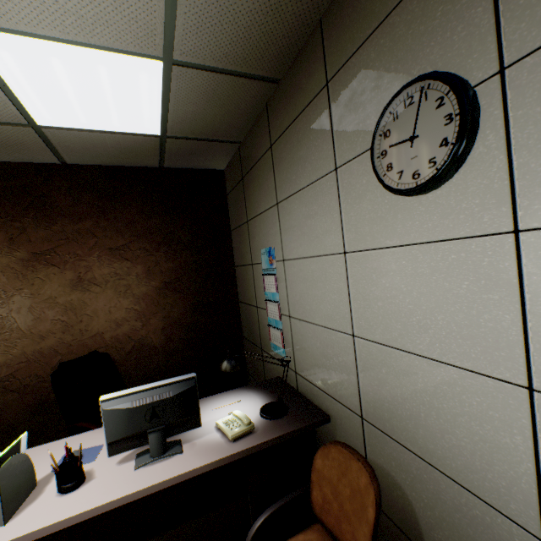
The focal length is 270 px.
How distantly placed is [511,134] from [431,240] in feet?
1.32

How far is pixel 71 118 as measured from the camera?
87.0 inches

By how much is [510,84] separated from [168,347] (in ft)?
11.7

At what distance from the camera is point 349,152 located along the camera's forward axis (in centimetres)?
145

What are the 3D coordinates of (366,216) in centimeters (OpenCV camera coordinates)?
(49, -28, 139)

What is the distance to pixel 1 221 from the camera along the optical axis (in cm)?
277

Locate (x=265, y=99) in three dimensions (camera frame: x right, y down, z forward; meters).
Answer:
(-0.05, -1.42, 2.24)

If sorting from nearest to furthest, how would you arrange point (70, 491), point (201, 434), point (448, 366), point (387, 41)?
1. point (448, 366)
2. point (387, 41)
3. point (70, 491)
4. point (201, 434)

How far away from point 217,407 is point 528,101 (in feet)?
7.56

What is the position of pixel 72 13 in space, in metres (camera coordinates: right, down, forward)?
(-1.00, -1.29, 1.36)

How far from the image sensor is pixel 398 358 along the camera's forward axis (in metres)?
1.30

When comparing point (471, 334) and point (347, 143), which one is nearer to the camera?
point (471, 334)

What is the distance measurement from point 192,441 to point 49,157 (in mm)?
3096

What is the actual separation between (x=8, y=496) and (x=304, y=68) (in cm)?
281

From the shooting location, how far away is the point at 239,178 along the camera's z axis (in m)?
3.14

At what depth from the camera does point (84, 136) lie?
2.49m

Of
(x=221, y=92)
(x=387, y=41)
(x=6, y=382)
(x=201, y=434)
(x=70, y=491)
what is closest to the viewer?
(x=387, y=41)

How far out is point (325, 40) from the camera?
1530 millimetres

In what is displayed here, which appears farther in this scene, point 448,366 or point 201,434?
point 201,434

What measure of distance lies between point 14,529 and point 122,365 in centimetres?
204

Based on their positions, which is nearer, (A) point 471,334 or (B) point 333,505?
(A) point 471,334

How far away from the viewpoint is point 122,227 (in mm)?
3199

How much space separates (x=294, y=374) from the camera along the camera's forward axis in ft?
7.79
